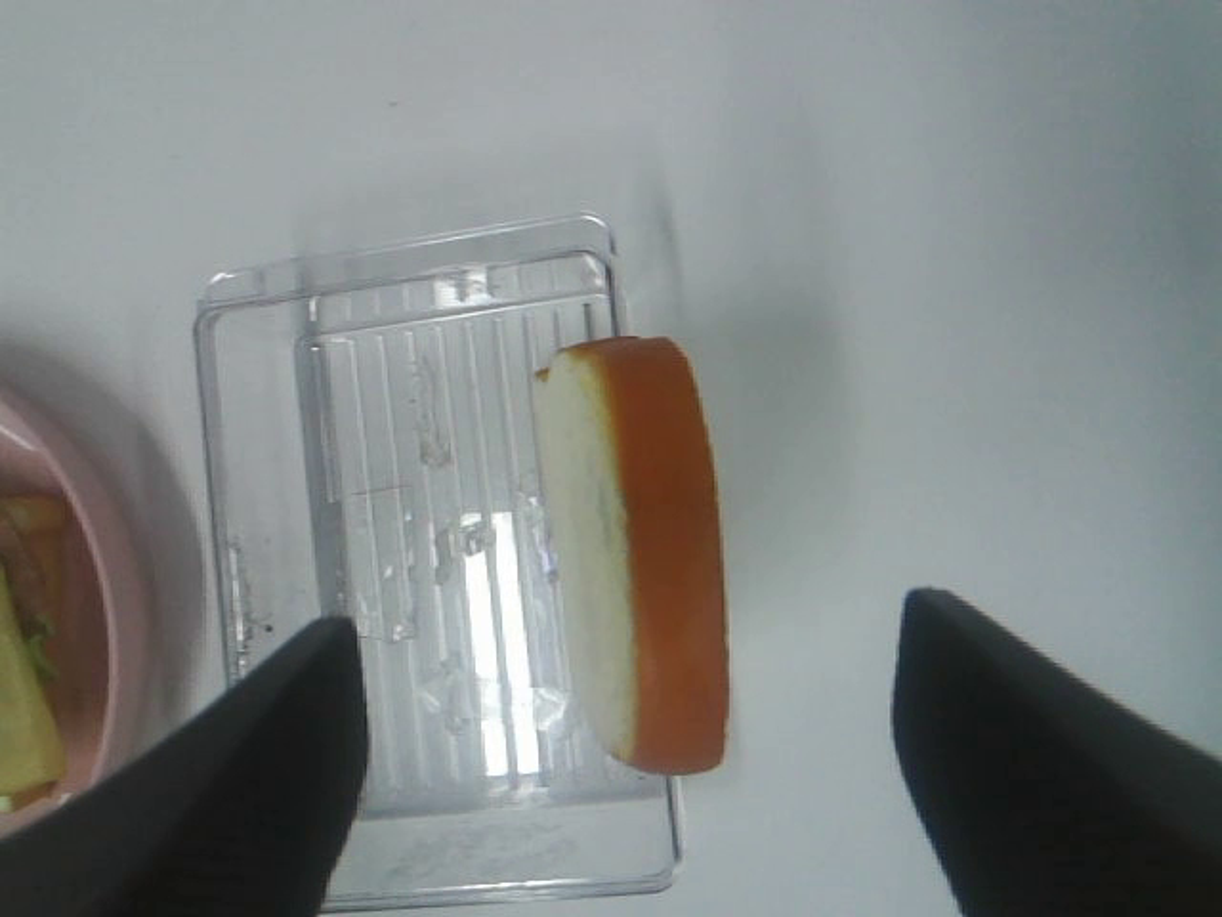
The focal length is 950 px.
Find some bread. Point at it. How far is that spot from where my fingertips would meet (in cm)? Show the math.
Where the fingertips would meet: pixel (612, 671), depth ~ 12.0 cm
Bread: pixel (631, 488), depth ~ 18.8 cm
Ahead = object depth - fingertip depth = 18.8 - 12.0 = 6.8 cm
Right of the fingertips ~ 0.4 cm
Down from the fingertips ~ -1.8 cm
Total distance = sqrt(ahead**2 + right**2 + down**2) = sqrt(6.8**2 + 0.4**2 + (-1.8)**2) = 7.0 cm
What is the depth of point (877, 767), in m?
0.312
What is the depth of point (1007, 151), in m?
0.307
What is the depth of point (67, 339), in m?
0.354
